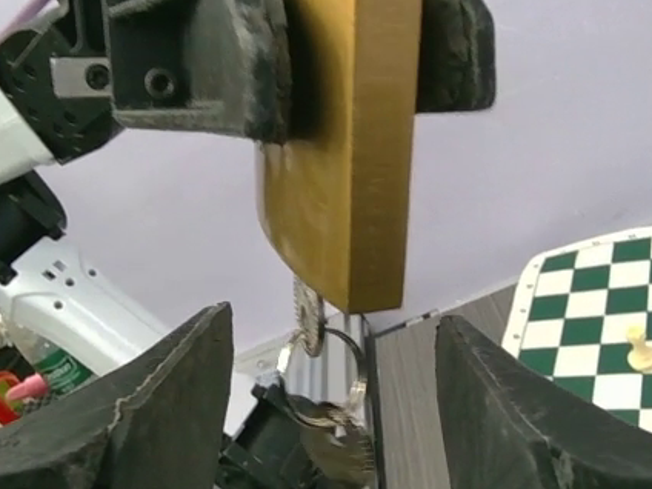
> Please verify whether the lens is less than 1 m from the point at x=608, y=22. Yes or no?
yes
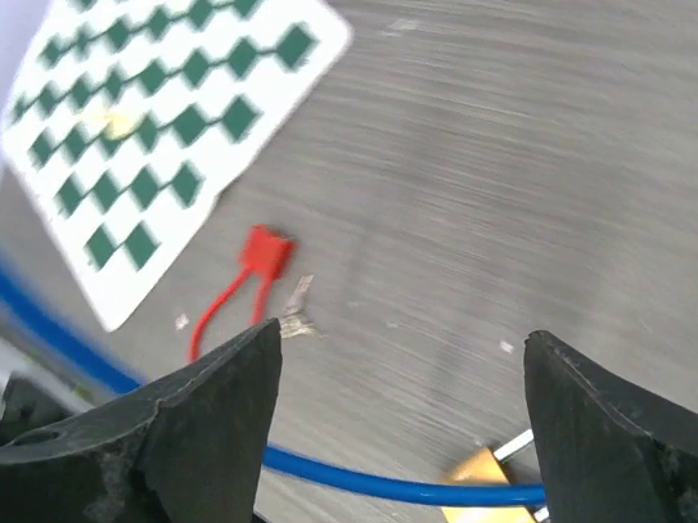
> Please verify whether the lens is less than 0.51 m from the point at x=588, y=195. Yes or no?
yes
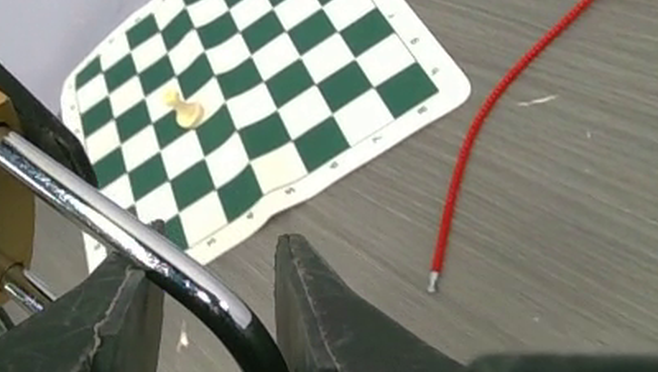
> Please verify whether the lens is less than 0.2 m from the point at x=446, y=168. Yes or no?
no
